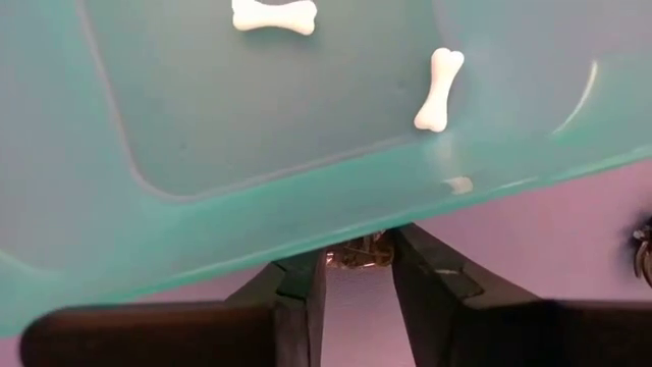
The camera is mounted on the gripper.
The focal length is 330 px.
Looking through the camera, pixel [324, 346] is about 113 millimetres away.
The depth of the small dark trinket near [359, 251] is 100 millimetres.
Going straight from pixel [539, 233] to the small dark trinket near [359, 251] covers 65 millimetres.
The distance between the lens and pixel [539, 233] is 113 millimetres.
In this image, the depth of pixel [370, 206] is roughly 106 millimetres.
